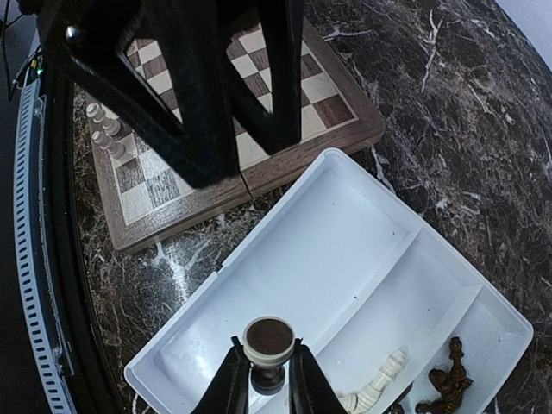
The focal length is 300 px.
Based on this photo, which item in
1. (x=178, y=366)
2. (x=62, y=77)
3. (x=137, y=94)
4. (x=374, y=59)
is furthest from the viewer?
(x=62, y=77)

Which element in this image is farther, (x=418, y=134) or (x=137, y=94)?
(x=418, y=134)

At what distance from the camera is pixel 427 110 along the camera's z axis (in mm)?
282

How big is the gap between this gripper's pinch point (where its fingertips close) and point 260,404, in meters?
0.184

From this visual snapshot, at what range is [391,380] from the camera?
0.705 ft

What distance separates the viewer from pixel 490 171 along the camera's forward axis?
25.9cm

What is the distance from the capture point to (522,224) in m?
0.241

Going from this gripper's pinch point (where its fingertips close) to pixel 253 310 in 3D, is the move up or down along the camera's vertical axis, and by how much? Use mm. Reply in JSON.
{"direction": "down", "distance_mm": 40}

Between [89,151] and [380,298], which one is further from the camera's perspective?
[89,151]

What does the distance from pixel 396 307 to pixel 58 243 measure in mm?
373

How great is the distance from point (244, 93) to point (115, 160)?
22.6 cm

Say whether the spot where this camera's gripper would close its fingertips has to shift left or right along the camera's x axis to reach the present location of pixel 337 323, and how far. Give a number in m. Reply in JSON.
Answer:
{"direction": "right", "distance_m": 0.060}

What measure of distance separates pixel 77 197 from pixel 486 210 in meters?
0.459

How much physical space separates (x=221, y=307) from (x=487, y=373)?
26.8 centimetres

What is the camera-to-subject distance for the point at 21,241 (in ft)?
0.971

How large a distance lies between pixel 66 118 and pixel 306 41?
333mm

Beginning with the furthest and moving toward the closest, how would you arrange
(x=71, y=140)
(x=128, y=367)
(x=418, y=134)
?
1. (x=71, y=140)
2. (x=418, y=134)
3. (x=128, y=367)

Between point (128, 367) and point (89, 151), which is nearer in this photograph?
point (128, 367)

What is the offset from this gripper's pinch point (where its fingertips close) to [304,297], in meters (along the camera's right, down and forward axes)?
(0.031, 0.027, 0.156)

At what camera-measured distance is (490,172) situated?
0.849 ft

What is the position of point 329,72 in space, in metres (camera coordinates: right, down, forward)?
(0.062, -0.138, 0.277)

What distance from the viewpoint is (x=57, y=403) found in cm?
24.3

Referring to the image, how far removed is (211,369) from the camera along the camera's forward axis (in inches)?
9.52

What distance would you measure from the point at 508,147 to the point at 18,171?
65.0 centimetres

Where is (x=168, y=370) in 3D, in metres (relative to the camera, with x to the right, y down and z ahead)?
(-0.096, 0.157, 0.245)

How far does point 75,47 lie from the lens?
0.068 meters

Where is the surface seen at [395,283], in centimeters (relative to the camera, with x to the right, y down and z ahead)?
(11.5, 6.8, 24.3)
